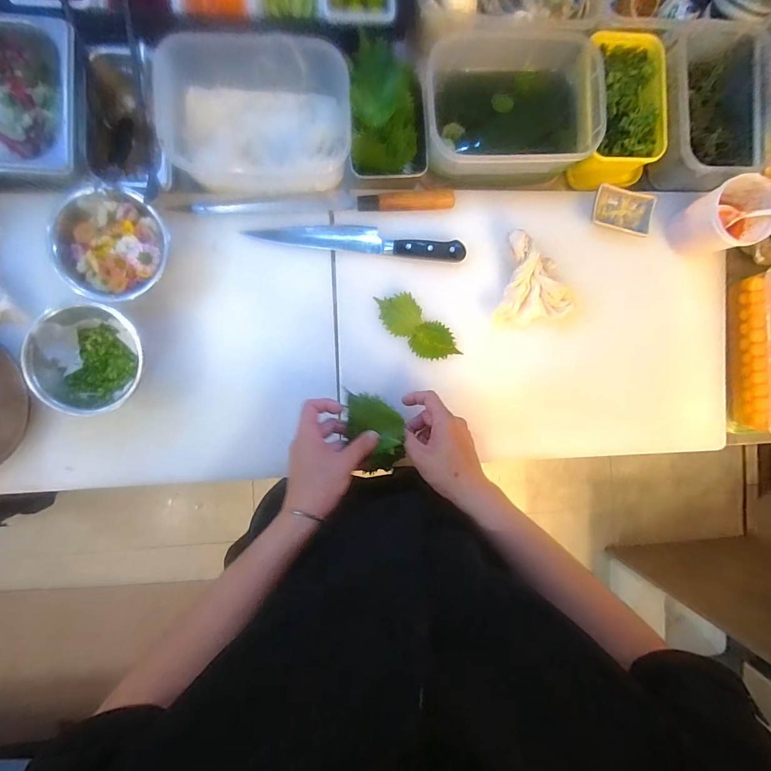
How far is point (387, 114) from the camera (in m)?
0.513
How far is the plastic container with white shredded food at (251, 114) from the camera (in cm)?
53.9
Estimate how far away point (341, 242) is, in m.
0.557
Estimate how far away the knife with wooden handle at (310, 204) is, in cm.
56.2
